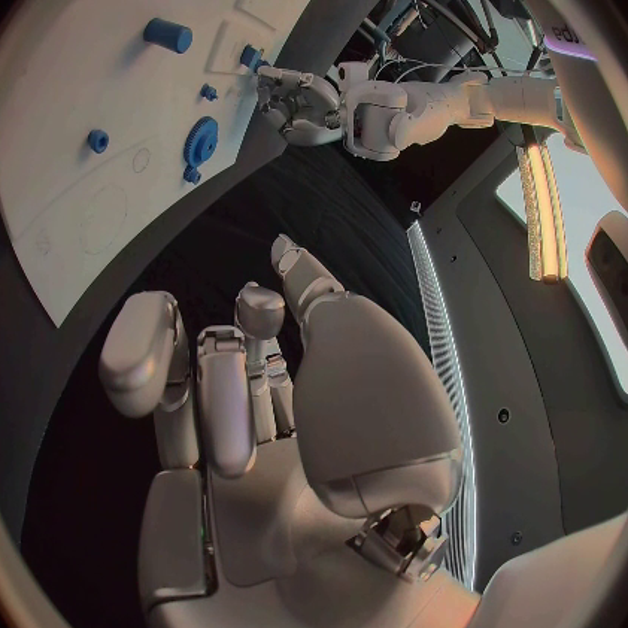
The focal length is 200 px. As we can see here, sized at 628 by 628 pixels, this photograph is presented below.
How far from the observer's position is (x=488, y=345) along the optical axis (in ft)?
3.844

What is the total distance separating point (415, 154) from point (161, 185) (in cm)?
301.0

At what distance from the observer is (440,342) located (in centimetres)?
154.0

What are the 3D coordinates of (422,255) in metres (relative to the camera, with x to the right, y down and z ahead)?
(1.315, -0.567, 2.194)

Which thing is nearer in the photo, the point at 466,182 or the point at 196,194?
the point at 196,194

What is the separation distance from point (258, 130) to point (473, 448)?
5.496 feet

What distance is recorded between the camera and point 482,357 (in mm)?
1178

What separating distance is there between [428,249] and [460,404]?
155.7cm

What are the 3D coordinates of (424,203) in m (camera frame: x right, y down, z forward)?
(1.628, -1.308, 2.552)

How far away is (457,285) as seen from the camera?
1631mm

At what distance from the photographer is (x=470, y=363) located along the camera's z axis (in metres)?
1.244

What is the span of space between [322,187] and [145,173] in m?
1.535

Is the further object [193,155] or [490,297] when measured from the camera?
[490,297]

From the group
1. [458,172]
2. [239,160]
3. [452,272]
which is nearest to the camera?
[239,160]

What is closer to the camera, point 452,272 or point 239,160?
point 239,160

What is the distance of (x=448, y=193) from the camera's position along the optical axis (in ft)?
7.349

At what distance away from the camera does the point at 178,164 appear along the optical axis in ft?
0.669

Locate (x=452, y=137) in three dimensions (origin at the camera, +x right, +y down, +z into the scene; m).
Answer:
(1.840, -1.873, 1.911)

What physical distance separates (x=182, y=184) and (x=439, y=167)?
3107 mm

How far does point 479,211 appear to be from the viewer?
1.681 metres

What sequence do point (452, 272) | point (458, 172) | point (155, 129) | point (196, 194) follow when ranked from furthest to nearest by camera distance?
point (458, 172), point (452, 272), point (196, 194), point (155, 129)

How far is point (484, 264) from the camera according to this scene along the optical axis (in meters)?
1.443

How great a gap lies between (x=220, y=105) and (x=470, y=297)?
1.968m
